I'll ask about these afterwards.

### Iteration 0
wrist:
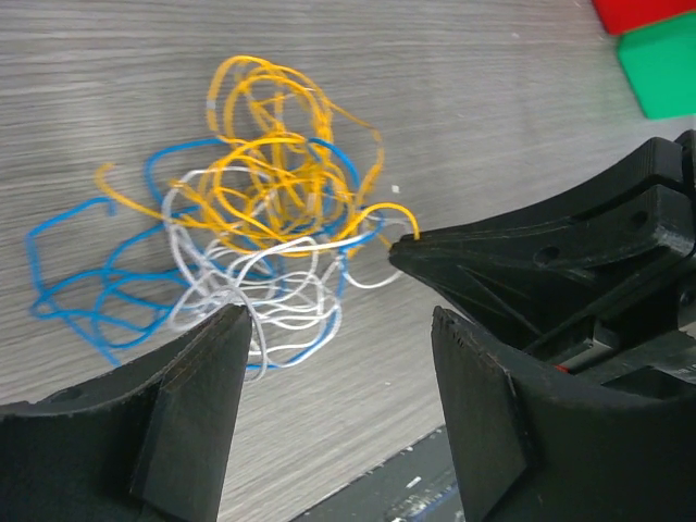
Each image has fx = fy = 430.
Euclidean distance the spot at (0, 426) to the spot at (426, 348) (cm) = 29.4
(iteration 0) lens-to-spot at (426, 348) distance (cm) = 31.8

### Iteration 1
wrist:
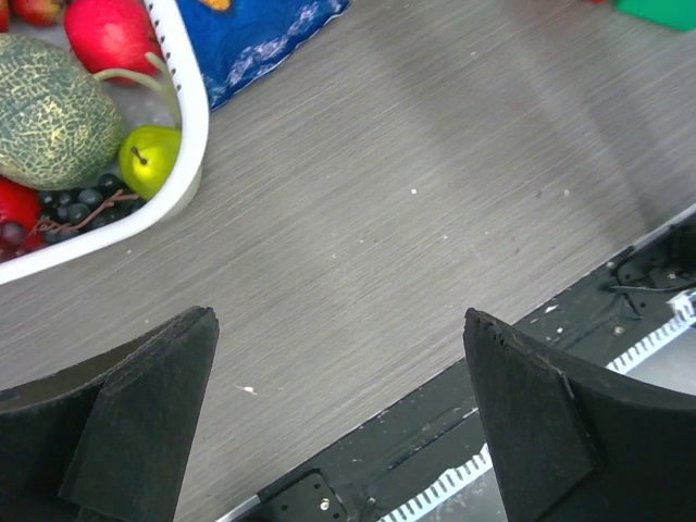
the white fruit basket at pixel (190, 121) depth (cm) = 29.8
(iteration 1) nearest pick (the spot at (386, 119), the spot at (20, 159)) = spot at (20, 159)
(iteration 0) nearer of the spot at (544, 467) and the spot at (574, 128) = spot at (544, 467)
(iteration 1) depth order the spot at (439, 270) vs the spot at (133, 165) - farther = spot at (439, 270)
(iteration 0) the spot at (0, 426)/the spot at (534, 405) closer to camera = spot at (0, 426)
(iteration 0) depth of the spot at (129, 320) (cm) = 20.4
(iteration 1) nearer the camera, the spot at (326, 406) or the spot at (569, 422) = spot at (569, 422)
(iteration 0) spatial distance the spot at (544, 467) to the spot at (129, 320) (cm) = 19.3
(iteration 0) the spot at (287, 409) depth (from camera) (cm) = 25.8
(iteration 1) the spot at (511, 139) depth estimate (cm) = 48.9
